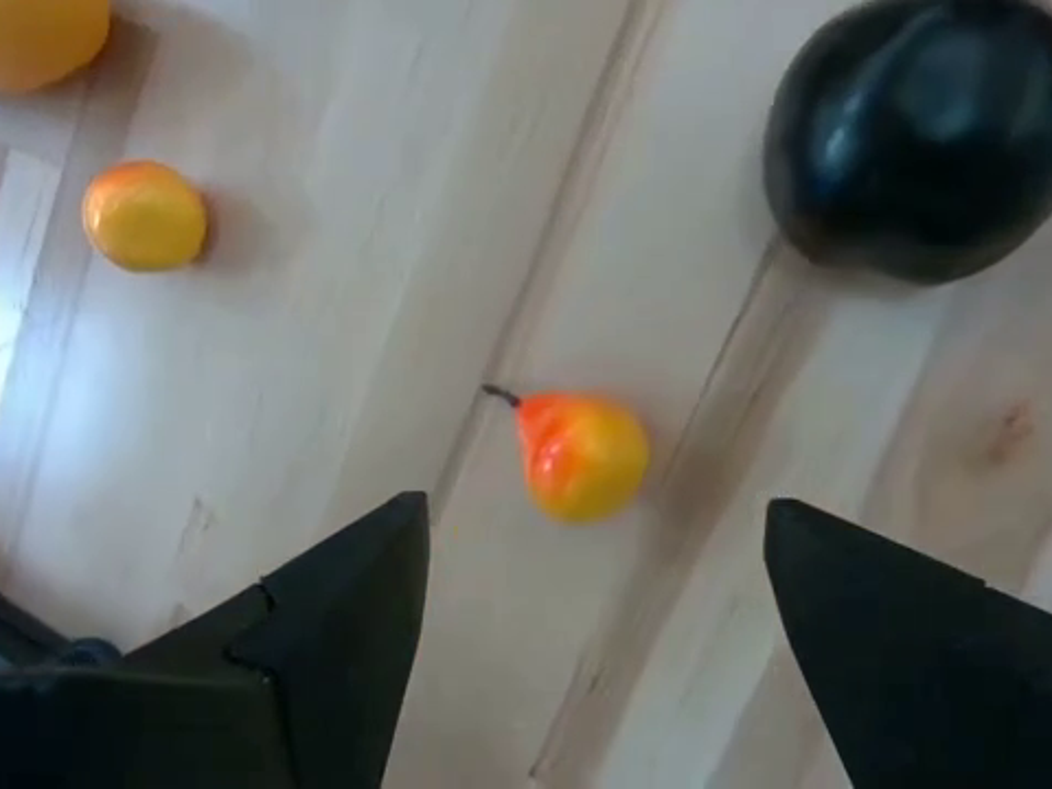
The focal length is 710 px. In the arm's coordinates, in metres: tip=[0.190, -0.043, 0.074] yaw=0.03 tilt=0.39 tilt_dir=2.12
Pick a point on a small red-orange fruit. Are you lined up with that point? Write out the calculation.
Small red-orange fruit: at (581, 456)
Where the gripper would land: (630, 478)
Error right in the picture ≈ -0.012 m
Error up in the picture ≈ 0.005 m
Picture right, in the arm's axes = (cos(yaw), sin(yaw)) = (cos(0.03), sin(0.03)) = (1.000, 0.030)
Picture up, in the arm's axes = (-sin(yaw), cos(yaw)) = (-0.030, 1.000)
Move = error right · picture right + error up · picture up = -0.012 · (1.000, 0.030) + 0.005 · (-0.030, 1.000) = (-0.012, 0.005) m
Goal = tip + move = (0.190, -0.043) + (-0.012, 0.005) = (0.178, -0.038) m
Distance to move = √((-0.012)² + 0.005²) = 0.013 m
Lined up (within 0.02 m)? 0.013 < 0.02, so yes
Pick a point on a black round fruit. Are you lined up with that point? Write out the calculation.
Black round fruit: at (928, 134)
Where the gripper would land: (630, 478)
Error right in the picture ≈ 0.055 m
Error up in the picture ≈ 0.065 m
Picture right, in the arm's axes = (cos(yaw), sin(yaw)) = (cos(0.03), sin(0.03)) = (1.000, 0.030)
Picture up, in the arm's axes = (-sin(yaw), cos(yaw)) = (-0.030, 1.000)
Move = error right · picture right + error up · picture up = 0.055 · (1.000, 0.030) + 0.065 · (-0.030, 1.000) = (0.053, 0.067) m
Goal = tip + move = (0.190, -0.043) + (0.053, 0.067) = (0.243, 0.024) m
Distance to move = √(0.053² + 0.067²) = 0.085 m
Lined up (within 0.02 m)? 0.085 ≥ 0.02, so no
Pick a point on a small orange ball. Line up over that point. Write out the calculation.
Small orange ball: at (145, 215)
Where the gripper would land: (630, 478)
Error right in the picture ≈ -0.137 m
Error up in the picture ≈ 0.071 m
Picture right, in the arm's axes = (cos(yaw), sin(yaw)) = (cos(0.03), sin(0.03)) = (1.000, 0.030)
Picture up, in the arm's axes = (-sin(yaw), cos(yaw)) = (-0.030, 1.000)
Move = error right · picture right + error up · picture up = -0.137 · (1.000, 0.030) + 0.071 · (-0.030, 1.000) = (-0.139, 0.067) m
Goal = tip + move = (0.190, -0.043) + (-0.139, 0.067) = (0.051, 0.024) m
Distance to move = √((-0.139)² + 0.067²) = 0.154 m
Lined up already (within 0.02 m)? 0.154 ≥ 0.02, so no
